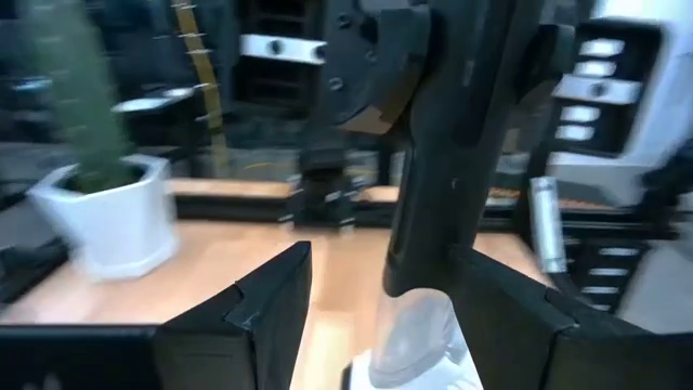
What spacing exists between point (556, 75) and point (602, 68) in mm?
88

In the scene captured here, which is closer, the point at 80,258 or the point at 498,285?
the point at 498,285

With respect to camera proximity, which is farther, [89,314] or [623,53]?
[89,314]

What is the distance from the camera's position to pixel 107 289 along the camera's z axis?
478 mm

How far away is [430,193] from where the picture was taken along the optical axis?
0.357ft

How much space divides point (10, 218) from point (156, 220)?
2.811 m

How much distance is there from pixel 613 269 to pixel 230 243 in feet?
2.273

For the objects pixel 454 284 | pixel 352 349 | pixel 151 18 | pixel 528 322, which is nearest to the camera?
pixel 528 322

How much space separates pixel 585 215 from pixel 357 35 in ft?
2.247

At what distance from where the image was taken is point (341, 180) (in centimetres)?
63.1

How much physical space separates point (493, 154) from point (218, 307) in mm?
85

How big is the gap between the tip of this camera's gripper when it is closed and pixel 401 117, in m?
0.047

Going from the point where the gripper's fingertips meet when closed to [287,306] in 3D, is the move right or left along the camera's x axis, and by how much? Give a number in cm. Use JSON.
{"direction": "left", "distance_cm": 2.4}

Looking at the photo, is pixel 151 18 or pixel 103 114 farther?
pixel 151 18

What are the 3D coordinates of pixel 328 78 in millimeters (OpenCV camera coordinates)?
(-9, -50, 145)

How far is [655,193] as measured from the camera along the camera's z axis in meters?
0.598

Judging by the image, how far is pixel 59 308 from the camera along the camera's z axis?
0.443 m

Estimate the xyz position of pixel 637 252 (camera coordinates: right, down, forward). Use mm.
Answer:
(518, 98, 625)

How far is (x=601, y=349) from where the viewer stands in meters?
0.049

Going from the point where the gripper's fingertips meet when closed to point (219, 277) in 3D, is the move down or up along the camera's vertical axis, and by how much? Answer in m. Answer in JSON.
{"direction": "down", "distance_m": 0.096}

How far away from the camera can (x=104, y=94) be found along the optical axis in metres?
0.440

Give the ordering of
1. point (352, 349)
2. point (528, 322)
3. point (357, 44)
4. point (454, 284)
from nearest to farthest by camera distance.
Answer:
point (528, 322)
point (454, 284)
point (357, 44)
point (352, 349)

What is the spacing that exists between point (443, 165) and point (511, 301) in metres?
0.046

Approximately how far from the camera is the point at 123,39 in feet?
9.694

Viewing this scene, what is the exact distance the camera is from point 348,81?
14.3 centimetres

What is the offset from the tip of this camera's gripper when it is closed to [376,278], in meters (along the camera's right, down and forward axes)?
(0.029, 0.100, 0.408)

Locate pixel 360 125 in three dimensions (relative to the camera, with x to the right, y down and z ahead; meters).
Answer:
(0.004, -0.027, 0.130)
